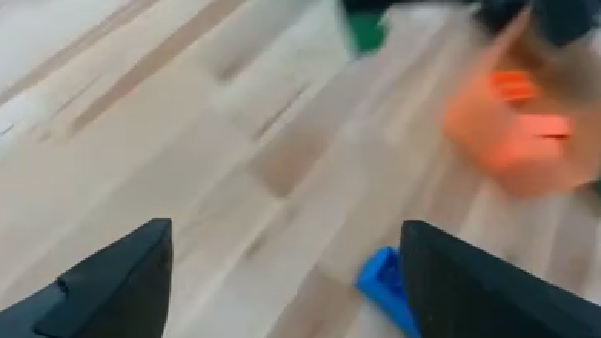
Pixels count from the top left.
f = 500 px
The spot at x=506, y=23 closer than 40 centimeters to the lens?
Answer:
no
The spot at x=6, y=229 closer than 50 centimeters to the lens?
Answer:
yes
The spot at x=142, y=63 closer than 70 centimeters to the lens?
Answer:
yes
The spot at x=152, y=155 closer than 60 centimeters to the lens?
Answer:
yes
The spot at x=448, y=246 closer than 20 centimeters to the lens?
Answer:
yes
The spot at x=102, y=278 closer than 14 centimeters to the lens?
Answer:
yes
